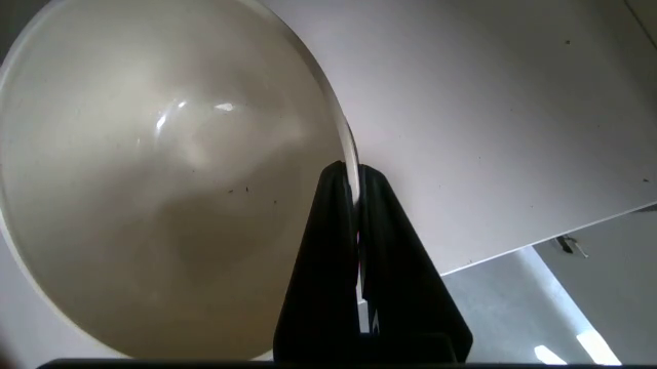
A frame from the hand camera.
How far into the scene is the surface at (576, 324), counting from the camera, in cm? It's about 50.1 cm away.
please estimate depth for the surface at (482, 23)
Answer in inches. I'd say 7.0 in.
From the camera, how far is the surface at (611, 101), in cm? Looks like 16.0 cm.
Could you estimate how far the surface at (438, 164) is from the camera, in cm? That's 17.8 cm.
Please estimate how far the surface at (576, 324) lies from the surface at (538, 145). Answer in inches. Just about 19.3 in.
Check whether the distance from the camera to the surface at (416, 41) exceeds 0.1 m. Yes
